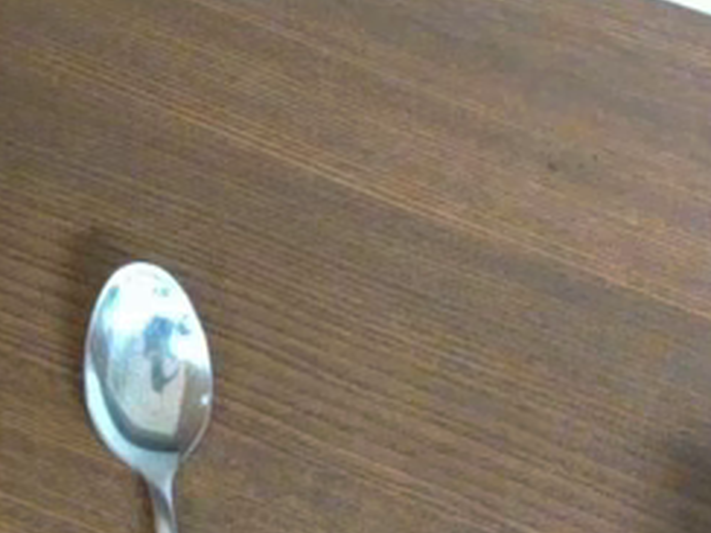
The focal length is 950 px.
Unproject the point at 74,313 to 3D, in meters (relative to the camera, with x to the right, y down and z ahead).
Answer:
(-0.095, 0.016, 0.310)

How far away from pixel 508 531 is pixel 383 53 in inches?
7.47

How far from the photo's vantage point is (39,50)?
354 millimetres

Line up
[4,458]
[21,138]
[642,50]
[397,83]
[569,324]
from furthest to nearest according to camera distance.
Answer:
[642,50], [397,83], [569,324], [21,138], [4,458]

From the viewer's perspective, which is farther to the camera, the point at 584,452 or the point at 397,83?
the point at 397,83

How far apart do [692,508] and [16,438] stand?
0.721 feet

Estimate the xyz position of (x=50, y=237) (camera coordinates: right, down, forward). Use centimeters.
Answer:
(-10.6, -1.0, 32.0)

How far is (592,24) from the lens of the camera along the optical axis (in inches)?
16.81

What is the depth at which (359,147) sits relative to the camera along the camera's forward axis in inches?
14.58

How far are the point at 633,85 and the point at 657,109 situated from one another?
13 mm

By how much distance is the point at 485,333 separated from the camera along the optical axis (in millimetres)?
347

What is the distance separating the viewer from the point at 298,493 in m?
0.303

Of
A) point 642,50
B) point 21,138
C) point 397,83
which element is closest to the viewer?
point 21,138

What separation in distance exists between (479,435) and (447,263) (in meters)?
0.064

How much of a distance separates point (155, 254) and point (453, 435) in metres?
0.117

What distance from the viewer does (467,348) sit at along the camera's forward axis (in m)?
0.342

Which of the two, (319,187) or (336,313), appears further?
(319,187)

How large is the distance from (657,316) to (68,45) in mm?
240

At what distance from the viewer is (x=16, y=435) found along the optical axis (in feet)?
0.937

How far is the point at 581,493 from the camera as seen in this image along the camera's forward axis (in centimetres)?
32.9

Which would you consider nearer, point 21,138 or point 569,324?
point 21,138

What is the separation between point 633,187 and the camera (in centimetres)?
39.2

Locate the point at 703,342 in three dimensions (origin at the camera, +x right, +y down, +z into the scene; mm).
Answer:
(119, 27, 368)
